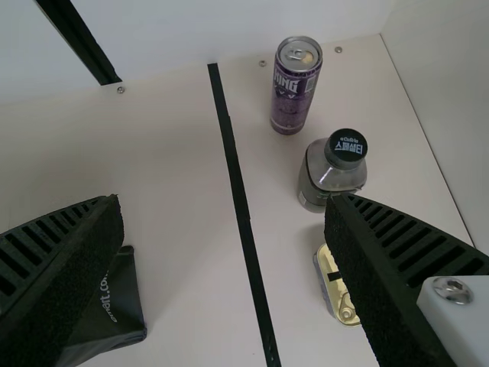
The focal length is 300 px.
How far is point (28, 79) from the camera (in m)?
0.490
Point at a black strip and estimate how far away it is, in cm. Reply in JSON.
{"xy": [62, 13], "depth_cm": 39.8}
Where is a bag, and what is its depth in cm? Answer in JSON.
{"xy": [111, 324], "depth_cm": 35.4}
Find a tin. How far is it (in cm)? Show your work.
Location: (299, 53)
Endpoints: (274, 83), (315, 87)
Apparent size = sqrt((315 - 274)^2 + (87 - 83)^2) = 41 px
True size: about 5.2 cm
Distance from the camera = focal length * true size / apparent size = 300 * 5.2 / 41 = 38.0 cm
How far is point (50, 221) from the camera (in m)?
0.091
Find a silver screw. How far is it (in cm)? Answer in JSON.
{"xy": [451, 288], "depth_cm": 6.1}
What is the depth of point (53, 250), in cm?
8.0
